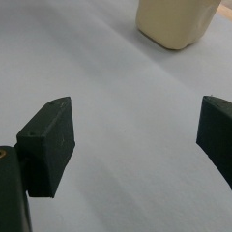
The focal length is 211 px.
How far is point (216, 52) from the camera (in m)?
0.300
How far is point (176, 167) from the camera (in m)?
0.179
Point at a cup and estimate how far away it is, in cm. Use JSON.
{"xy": [173, 22], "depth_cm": 25.3}
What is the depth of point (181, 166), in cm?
18.0
